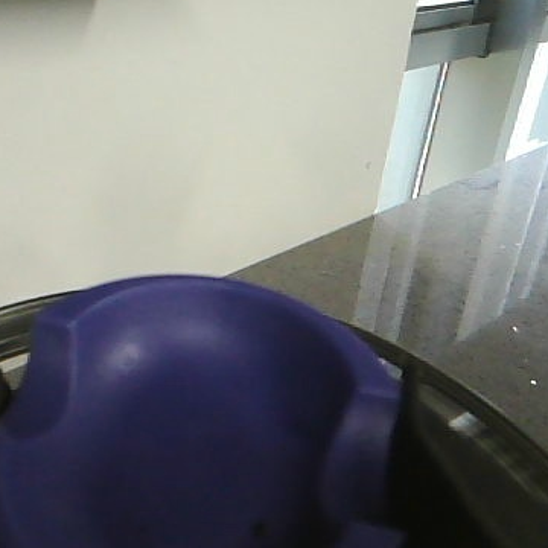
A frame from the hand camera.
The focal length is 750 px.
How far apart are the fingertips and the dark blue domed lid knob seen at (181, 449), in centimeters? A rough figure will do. 1
